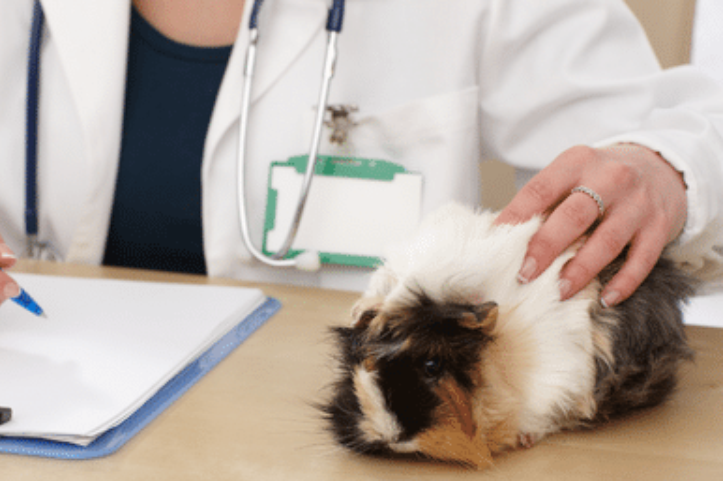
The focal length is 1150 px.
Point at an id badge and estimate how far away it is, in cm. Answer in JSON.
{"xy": [343, 208], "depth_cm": 72.6}
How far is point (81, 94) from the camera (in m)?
0.762
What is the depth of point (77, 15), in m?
0.764
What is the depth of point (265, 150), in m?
0.771
